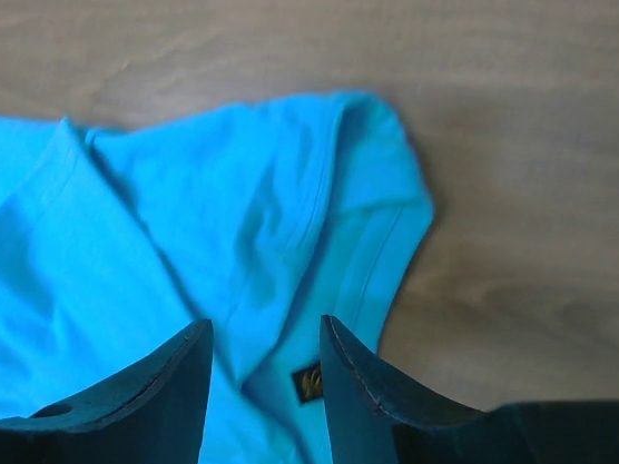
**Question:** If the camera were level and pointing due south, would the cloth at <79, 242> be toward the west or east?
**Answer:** east

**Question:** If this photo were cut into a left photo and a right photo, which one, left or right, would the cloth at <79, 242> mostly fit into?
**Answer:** left

